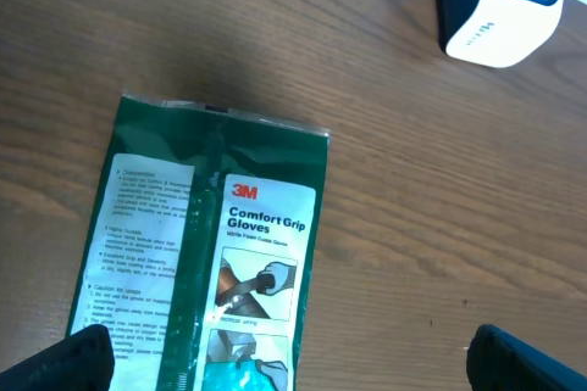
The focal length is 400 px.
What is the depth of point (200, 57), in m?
0.28
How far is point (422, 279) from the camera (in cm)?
31.1
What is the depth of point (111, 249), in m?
0.23
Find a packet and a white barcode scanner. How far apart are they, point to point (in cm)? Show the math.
Packet: at (195, 274), depth ≈ 23.1 cm
White barcode scanner: at (497, 18), depth ≈ 33.0 cm
Gap in the image plane ≈ 30.3 cm
Depth gap = 33.0 - 23.1 = 9.9 cm
Distance = √(gap in the image plane² + depth gap²) = √(30.3² + 9.9²) = 31.9 cm
